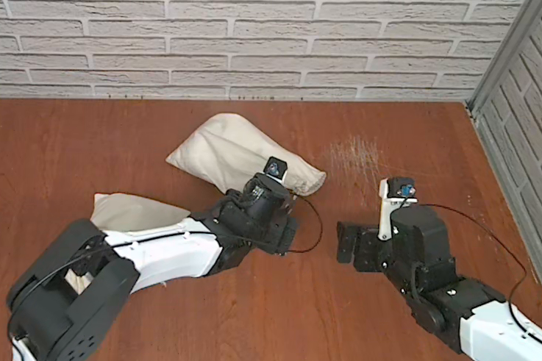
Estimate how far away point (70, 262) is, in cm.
53.3
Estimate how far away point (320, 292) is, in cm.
94.3
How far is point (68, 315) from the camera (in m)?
0.513
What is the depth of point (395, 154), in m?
1.146
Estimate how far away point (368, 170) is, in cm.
111.3
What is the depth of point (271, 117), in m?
1.213
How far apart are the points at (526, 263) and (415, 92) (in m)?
0.449
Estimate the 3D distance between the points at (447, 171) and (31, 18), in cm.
92.1
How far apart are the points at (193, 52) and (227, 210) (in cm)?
50.7
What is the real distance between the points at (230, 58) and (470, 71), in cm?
54.3
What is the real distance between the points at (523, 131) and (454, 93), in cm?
19.1
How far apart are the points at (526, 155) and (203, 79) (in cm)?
69.8
